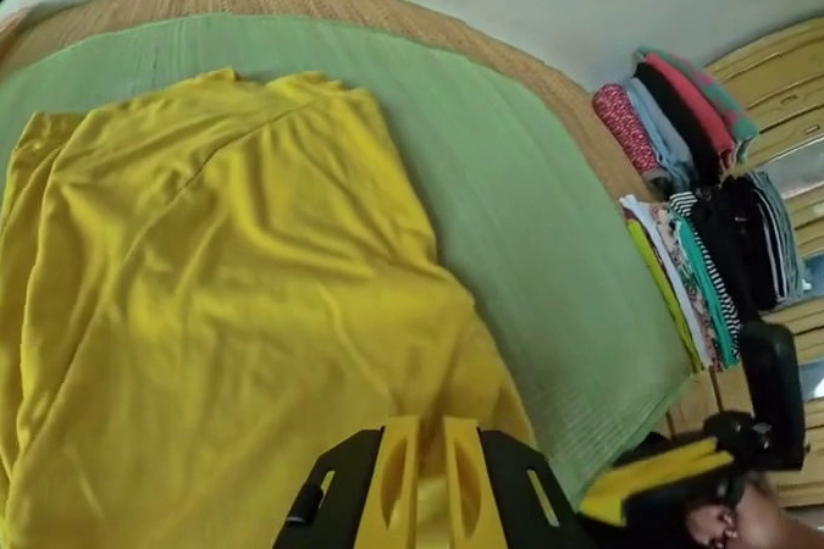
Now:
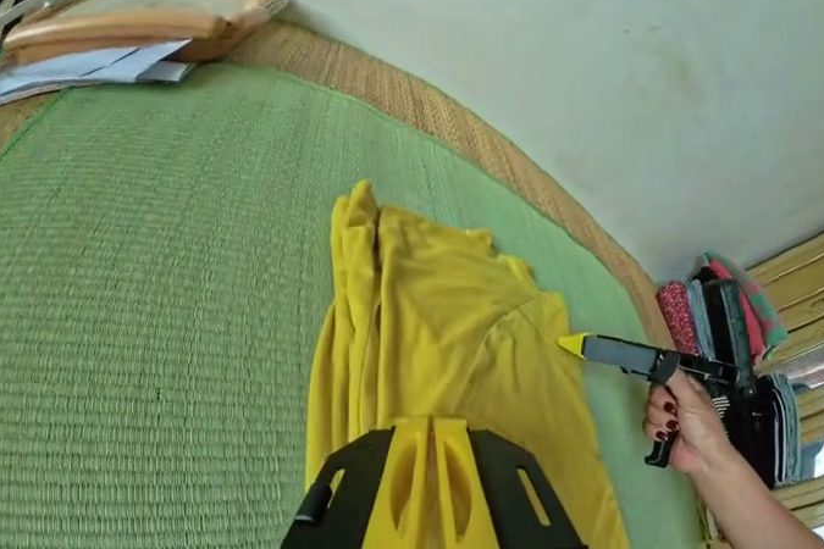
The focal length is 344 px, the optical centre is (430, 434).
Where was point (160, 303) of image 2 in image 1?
out of view
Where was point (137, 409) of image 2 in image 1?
out of view
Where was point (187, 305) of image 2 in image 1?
out of view
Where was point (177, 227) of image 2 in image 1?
out of view
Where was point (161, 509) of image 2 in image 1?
out of view
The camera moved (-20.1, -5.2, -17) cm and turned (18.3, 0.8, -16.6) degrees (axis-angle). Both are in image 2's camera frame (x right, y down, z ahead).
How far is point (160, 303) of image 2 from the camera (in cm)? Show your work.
Match in image 1: out of view, so can't triangulate
Estimated depth ≈ 22.7 cm
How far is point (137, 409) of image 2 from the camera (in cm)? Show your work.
Match in image 1: out of view, so can't triangulate
Estimated depth ≈ 20.3 cm
